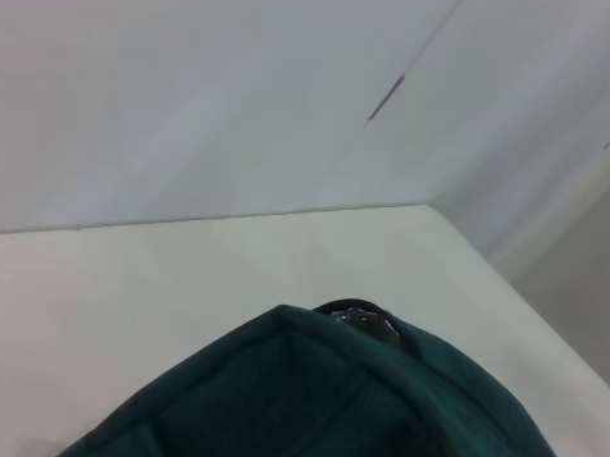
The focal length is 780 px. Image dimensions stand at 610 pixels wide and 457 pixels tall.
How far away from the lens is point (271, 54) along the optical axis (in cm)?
46.2

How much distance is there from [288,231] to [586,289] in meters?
1.07

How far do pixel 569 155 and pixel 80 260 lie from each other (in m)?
0.82

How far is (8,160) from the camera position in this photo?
39.8cm

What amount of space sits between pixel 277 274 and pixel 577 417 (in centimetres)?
34.0

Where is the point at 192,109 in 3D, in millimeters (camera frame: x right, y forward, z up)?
(-65, 457, 69)

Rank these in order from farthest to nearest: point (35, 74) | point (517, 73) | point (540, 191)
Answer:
point (540, 191) → point (517, 73) → point (35, 74)

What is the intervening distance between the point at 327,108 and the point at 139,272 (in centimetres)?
17.7

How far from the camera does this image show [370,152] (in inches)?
26.36

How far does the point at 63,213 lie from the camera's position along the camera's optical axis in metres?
0.46

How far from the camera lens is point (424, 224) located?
0.85 meters

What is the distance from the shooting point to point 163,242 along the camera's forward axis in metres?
0.53

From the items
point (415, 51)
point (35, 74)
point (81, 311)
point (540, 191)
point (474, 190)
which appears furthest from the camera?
point (540, 191)

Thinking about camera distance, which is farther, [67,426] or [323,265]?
[323,265]

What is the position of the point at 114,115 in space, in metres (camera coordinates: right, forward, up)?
(-0.101, 0.420, 0.060)

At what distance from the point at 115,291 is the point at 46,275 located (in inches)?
1.65

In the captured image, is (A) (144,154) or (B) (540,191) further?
(B) (540,191)

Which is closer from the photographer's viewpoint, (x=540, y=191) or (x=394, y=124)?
(x=394, y=124)

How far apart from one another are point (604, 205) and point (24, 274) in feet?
4.29

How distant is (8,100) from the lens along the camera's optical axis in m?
0.36

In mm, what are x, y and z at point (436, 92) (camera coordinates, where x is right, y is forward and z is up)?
(109, 651, 112)

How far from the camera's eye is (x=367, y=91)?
57.3cm

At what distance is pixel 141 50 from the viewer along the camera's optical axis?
392 mm
